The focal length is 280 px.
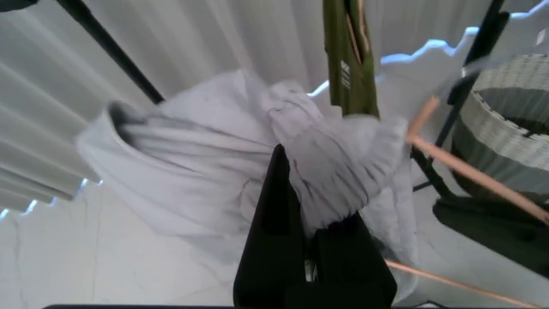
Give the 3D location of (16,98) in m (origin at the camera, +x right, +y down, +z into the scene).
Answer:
(-0.997, -0.224, 1.071)

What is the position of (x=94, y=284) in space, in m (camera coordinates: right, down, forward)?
(-0.862, 0.625, 1.334)

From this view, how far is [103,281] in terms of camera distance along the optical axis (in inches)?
52.37

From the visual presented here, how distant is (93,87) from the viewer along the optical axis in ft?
3.891

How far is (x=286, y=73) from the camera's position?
1388mm

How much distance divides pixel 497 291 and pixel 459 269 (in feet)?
0.393

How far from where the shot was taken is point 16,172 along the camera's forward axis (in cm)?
137.6

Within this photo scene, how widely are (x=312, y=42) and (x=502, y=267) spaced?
115.6cm

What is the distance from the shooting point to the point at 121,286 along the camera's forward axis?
4.254 feet

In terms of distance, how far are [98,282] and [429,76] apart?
6.539 ft

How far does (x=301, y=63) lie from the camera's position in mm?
1352

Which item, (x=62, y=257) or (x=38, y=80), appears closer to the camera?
(x=38, y=80)

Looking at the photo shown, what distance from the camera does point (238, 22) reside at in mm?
1095

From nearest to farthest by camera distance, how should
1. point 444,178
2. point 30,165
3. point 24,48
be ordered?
point 24,48
point 444,178
point 30,165

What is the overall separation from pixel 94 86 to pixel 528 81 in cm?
165.6

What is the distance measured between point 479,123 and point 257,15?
2.849ft

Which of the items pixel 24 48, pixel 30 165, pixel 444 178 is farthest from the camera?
pixel 30 165

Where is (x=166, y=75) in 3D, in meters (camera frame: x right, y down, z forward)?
(-0.470, -0.354, 1.232)

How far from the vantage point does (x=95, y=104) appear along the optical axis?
1240mm

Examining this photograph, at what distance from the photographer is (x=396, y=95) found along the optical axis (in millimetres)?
1465

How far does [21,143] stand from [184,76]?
79.8 centimetres

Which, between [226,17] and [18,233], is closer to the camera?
[226,17]
